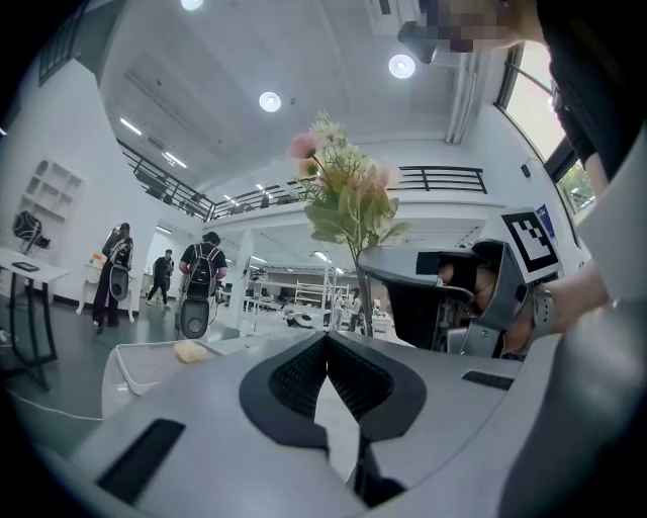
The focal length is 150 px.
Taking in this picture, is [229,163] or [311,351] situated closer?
[311,351]

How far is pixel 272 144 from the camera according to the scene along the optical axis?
356.6 cm

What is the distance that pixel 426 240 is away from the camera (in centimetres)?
335.9

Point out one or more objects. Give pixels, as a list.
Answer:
- bouquet (344, 193)

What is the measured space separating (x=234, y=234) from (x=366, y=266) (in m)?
4.259

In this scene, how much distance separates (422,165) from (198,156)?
6595 millimetres

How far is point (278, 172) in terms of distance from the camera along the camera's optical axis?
164.56 inches

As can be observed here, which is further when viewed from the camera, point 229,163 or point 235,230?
point 229,163

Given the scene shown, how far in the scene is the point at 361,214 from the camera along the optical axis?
6.64 inches

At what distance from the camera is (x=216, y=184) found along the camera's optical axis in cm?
456.3

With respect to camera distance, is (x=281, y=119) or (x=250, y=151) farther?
(x=250, y=151)

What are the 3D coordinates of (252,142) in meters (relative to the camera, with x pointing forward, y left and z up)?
(3.525, 2.098, 3.363)

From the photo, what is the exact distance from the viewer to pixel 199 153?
3.603 m

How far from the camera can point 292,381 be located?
0.066 metres

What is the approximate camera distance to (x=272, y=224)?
3.053 m

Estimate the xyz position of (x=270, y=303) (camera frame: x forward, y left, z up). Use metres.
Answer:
(2.664, 1.006, -0.818)

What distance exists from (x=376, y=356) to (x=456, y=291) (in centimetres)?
9.9

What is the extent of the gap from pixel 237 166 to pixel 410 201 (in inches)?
202.86
